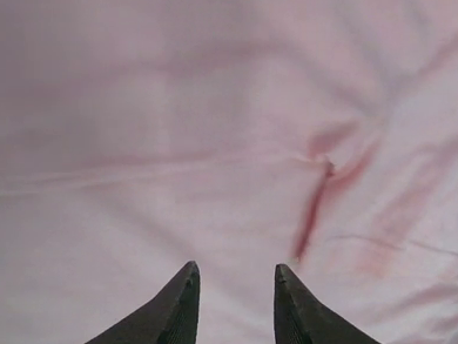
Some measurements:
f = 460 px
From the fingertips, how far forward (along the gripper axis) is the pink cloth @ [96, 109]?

About 0.057 metres, forward only.

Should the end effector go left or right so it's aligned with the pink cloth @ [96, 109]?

Pretty sure it's left.

